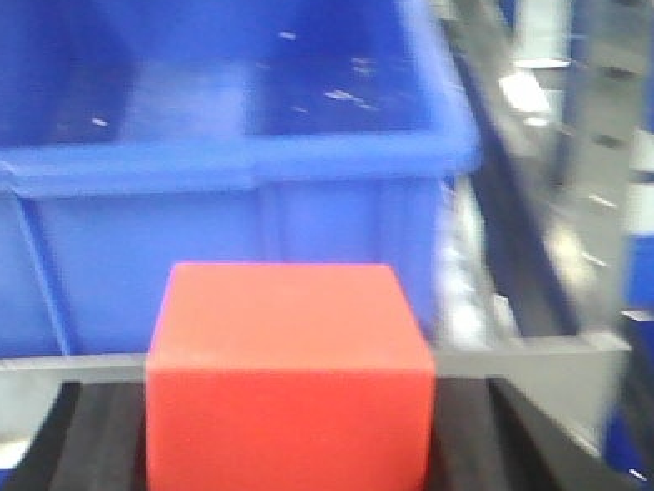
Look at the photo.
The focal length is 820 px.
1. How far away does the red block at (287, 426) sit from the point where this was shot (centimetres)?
12 cm
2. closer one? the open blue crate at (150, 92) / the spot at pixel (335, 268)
the spot at pixel (335, 268)
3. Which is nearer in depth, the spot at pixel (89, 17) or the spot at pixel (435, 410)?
the spot at pixel (435, 410)
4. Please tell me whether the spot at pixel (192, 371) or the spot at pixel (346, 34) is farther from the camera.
the spot at pixel (346, 34)
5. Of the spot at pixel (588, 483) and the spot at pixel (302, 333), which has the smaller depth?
the spot at pixel (588, 483)
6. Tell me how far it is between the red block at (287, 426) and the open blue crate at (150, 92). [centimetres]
77 cm
